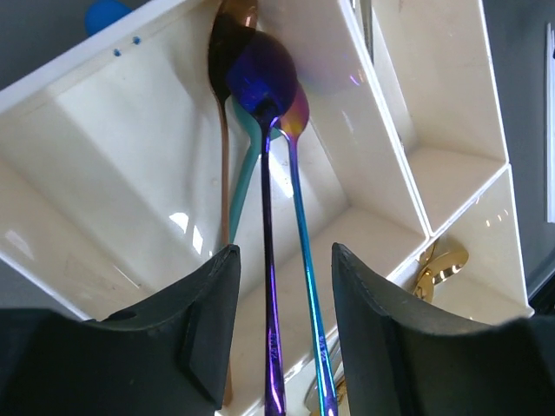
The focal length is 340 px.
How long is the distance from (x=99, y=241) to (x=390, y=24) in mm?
208

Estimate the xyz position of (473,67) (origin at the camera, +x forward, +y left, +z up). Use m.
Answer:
(0.181, -0.107, 0.076)

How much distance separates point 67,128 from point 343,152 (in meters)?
0.143

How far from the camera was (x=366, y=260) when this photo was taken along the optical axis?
0.200 meters

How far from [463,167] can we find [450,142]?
0.020 metres

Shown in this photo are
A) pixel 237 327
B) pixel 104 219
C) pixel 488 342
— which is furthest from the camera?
pixel 237 327

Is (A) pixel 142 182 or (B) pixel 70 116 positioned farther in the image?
(A) pixel 142 182

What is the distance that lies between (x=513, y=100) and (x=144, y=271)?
13.64 inches

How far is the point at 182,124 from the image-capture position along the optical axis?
0.178m

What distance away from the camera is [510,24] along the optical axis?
278mm

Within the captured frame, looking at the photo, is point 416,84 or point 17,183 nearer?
point 17,183

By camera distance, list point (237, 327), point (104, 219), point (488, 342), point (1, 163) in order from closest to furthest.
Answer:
point (488, 342) < point (1, 163) < point (104, 219) < point (237, 327)

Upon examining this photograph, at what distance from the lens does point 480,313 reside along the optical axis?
310mm

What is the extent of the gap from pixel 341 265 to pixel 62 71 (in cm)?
10.4

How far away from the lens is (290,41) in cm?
16.5

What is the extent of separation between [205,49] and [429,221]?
6.22 inches

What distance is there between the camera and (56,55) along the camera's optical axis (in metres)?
0.148

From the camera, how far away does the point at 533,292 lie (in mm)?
454

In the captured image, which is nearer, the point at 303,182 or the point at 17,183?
the point at 17,183

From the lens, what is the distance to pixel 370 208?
219 millimetres

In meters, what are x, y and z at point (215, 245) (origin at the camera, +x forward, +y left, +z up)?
(0.207, 0.037, -0.023)

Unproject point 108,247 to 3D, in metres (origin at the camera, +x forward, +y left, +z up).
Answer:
(0.180, 0.090, -0.021)

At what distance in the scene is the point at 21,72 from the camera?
145 mm
